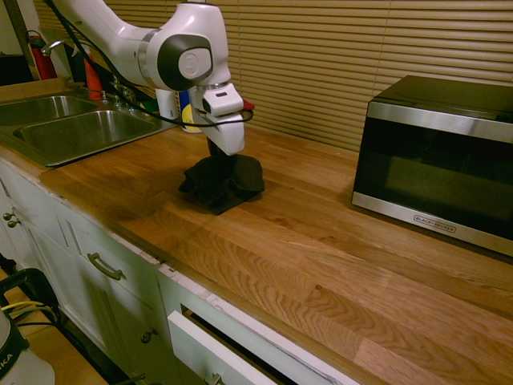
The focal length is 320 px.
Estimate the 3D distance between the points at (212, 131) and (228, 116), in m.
0.073
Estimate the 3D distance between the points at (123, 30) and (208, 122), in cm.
21.4
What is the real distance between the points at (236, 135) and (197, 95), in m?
0.102
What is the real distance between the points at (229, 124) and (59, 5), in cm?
29.6
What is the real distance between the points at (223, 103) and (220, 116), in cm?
2.5
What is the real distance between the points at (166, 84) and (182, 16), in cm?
11.4
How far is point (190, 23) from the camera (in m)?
0.511
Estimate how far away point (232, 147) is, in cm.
60.1
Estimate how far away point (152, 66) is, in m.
0.491
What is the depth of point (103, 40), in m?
0.510
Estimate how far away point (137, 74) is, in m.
0.525
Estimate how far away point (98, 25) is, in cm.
49.4
